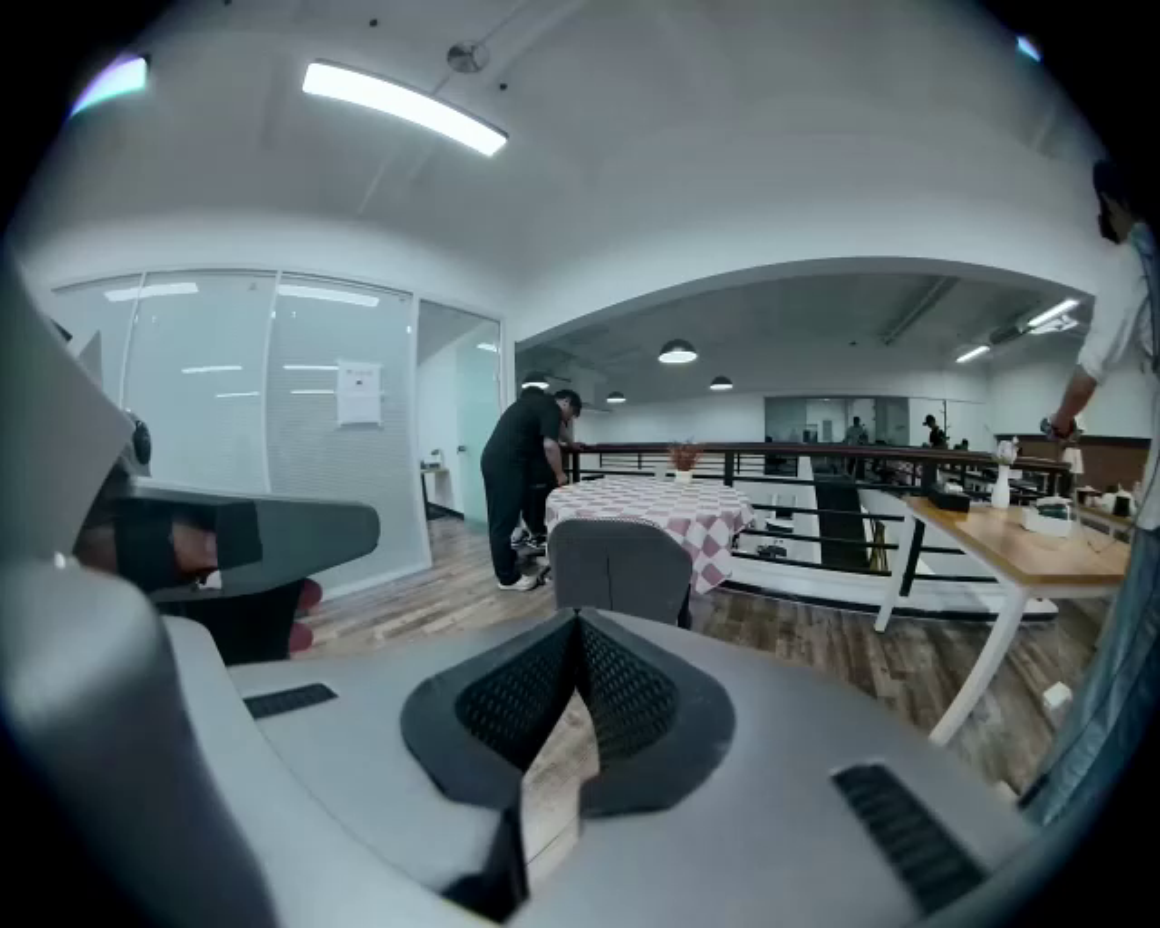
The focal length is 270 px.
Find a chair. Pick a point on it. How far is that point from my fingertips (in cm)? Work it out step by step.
Where the fingertips would meet: pixel (563, 601), depth ≈ 10.7 cm
Chair: pixel (620, 566), depth ≈ 70.9 cm
Forward = object depth - fingertip depth = 70.9 - 10.7 = 60.2 cm
Right of the fingertips ≈ 11.5 cm
Down from the fingertips ≈ 19.9 cm
Straight-line distance = sqrt(forward^2 + right^2 + down^2) = sqrt(60.2^2 + 11.5^2 + 19.9^2) = 64.4 cm
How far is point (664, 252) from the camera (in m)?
1.710
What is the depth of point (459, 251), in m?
2.170
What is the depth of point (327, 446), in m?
1.512
